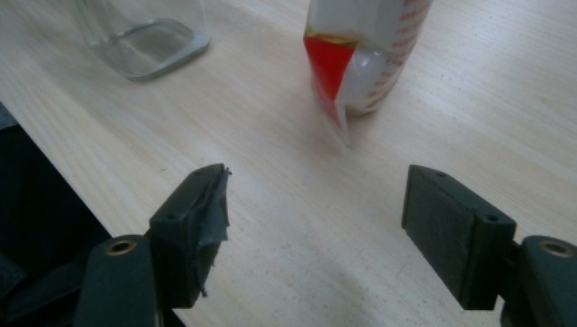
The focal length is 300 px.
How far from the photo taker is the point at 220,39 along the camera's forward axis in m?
0.239

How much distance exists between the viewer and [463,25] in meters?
0.269

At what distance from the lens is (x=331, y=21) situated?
13.7 centimetres

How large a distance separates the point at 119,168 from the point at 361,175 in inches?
5.26

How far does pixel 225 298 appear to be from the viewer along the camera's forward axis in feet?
0.426

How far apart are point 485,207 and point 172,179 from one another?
142mm

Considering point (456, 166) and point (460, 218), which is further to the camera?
point (456, 166)

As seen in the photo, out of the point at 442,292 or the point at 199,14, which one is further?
the point at 199,14

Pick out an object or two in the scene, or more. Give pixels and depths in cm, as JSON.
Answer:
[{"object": "red pouch", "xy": [362, 49], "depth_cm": 13.6}]

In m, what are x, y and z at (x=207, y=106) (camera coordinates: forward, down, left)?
(0.195, -0.036, 0.052)

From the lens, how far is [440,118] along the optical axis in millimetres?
198

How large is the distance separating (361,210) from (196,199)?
10.4 cm

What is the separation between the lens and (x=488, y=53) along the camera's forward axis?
0.245 m

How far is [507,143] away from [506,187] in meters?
0.036

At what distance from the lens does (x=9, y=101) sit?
0.630 ft

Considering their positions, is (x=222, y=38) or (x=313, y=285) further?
(x=222, y=38)

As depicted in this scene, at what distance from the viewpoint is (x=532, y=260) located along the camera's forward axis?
0.201 ft

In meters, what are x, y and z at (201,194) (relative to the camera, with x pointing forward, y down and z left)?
(0.077, 0.008, 0.022)
